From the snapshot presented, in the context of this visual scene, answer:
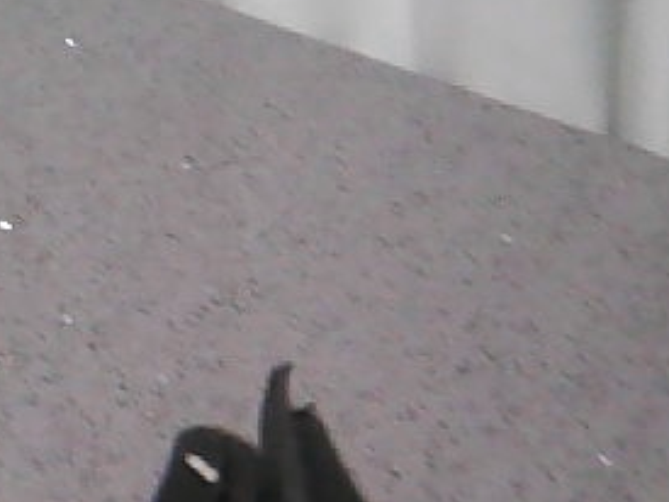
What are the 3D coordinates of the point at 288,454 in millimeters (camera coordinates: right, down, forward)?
(-4, 18, 105)

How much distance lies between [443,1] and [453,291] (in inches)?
7.16

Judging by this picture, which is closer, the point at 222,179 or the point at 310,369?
the point at 310,369

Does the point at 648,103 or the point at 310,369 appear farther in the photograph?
the point at 648,103

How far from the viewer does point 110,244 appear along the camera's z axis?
1.834ft

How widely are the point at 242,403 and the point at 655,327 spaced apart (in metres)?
0.18

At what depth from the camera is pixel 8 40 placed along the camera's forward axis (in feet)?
2.27

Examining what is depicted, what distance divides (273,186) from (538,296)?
14.1 cm

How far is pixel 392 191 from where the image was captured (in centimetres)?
59.8

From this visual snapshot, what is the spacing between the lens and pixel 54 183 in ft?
1.94

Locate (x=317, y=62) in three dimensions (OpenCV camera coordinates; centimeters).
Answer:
(-1.0, -10.8, 68.4)

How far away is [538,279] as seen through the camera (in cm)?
55.4

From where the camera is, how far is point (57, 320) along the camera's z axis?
52.1 centimetres

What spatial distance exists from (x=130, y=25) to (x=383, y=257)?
0.25m

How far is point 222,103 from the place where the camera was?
0.65m

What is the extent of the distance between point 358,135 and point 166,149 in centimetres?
10.2

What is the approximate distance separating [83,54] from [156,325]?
22.7 centimetres

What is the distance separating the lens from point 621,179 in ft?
2.01

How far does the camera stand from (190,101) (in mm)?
650

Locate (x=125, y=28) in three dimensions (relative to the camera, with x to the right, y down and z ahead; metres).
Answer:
(-0.125, -0.133, 0.704)
